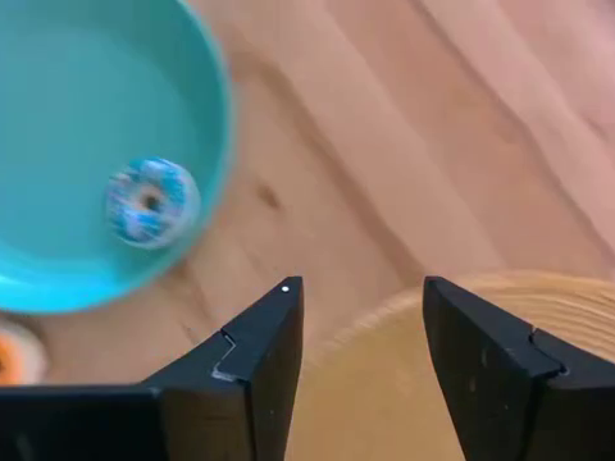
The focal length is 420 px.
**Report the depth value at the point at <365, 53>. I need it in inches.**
Its depth is about 10 inches.

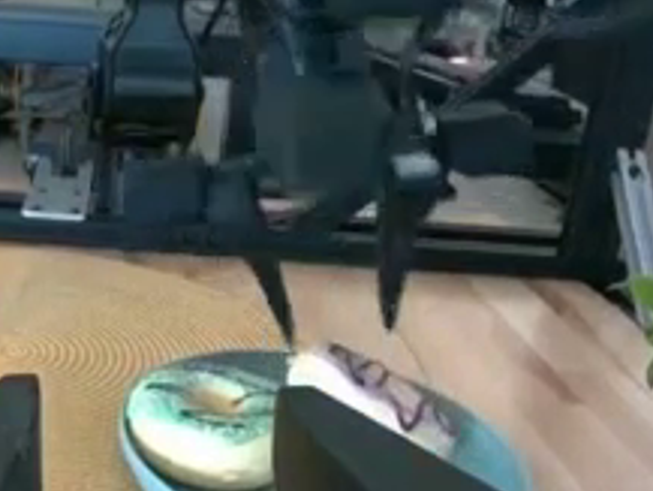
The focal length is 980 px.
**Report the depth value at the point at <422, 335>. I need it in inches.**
Its depth is about 26 inches.

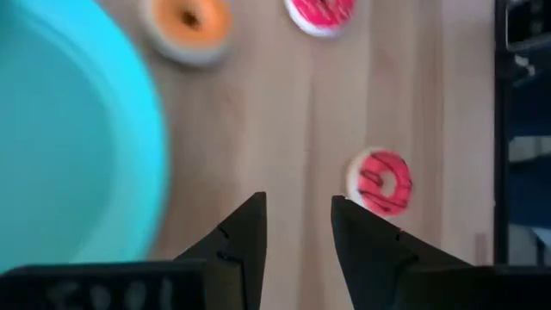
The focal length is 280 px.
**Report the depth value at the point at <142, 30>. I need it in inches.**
Its depth is about 7 inches.

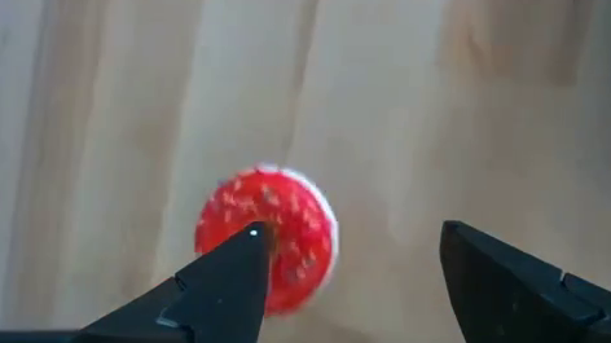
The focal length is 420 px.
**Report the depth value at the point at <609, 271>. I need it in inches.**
Its depth is about 5 inches.

